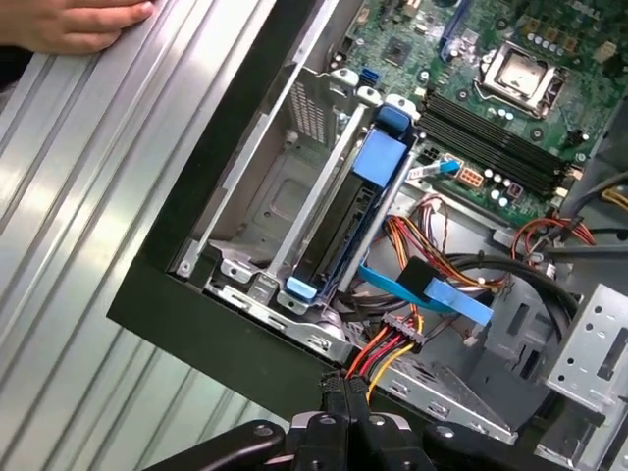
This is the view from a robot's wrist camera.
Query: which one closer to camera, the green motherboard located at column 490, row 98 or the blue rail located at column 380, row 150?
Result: blue rail
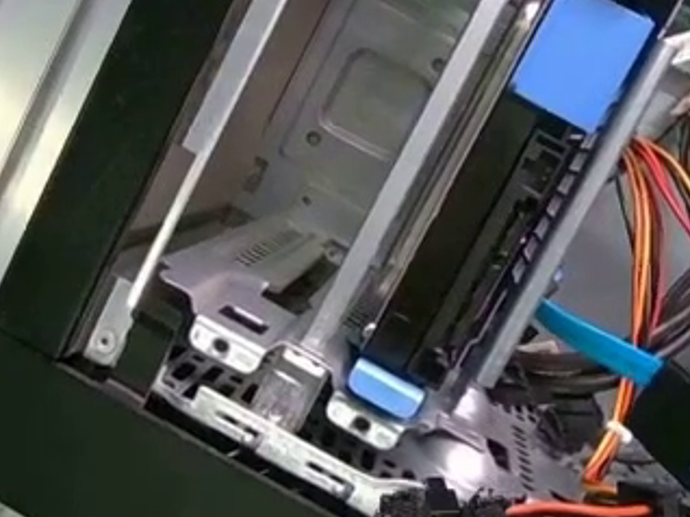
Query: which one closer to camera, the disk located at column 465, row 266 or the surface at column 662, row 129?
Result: disk located at column 465, row 266
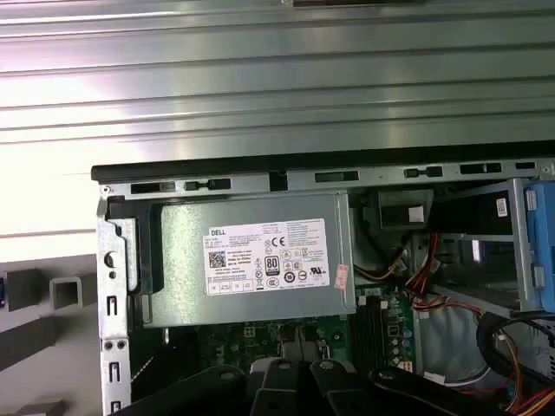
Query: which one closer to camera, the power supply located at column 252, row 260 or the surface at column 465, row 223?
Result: power supply located at column 252, row 260
